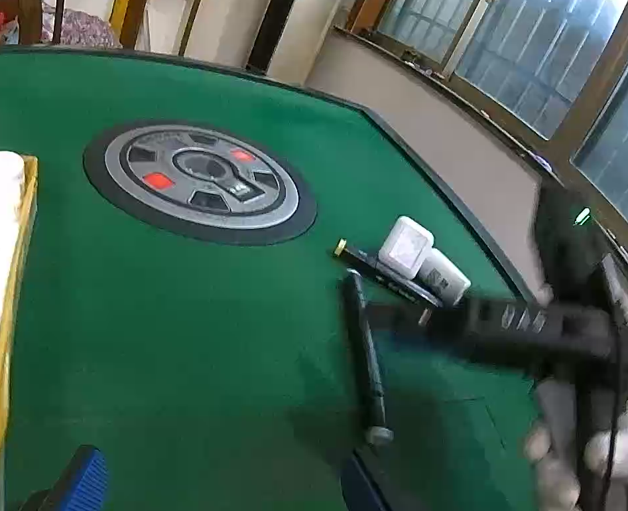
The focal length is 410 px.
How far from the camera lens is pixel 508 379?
14.40 inches

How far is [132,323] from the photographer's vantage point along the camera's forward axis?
21.9 cm

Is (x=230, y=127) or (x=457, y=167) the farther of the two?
(x=457, y=167)

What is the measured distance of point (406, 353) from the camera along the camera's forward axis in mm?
314

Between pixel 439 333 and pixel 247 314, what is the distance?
0.415 feet

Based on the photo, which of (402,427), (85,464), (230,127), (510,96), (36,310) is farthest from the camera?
(510,96)

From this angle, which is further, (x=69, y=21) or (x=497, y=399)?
(x=69, y=21)

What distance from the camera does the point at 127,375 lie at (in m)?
0.192

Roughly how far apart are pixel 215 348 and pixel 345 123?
612 millimetres

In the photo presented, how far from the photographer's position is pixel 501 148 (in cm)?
132.6

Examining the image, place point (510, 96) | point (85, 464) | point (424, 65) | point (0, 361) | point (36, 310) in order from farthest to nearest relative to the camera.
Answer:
point (424, 65) > point (510, 96) > point (36, 310) > point (0, 361) > point (85, 464)

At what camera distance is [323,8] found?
6.117ft

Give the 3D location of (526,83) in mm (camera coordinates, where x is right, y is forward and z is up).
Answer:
(896, 1415, 736)

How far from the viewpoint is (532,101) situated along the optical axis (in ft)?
4.585

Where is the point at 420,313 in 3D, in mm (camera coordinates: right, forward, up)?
(60, 220, -30)

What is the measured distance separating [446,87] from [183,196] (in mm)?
1582

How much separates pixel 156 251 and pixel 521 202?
128.5 centimetres

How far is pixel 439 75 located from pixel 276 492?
6.029ft

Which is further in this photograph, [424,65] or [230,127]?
[424,65]

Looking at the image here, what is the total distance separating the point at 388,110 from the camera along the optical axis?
1796 mm

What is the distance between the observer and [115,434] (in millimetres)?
165

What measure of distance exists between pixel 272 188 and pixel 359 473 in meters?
0.350

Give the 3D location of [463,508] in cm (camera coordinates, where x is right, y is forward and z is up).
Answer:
(11.2, 22.7, -16.0)
